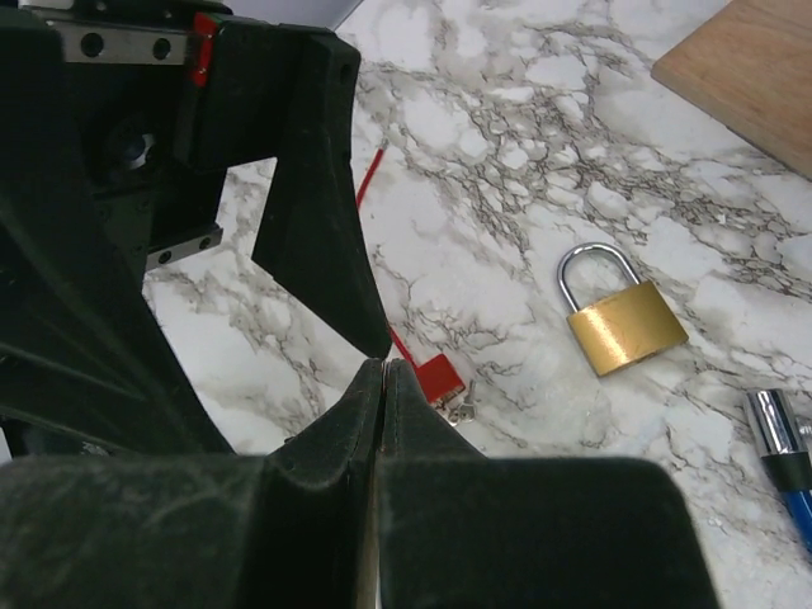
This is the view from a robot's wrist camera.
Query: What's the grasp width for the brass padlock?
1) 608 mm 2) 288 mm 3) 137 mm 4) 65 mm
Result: 4
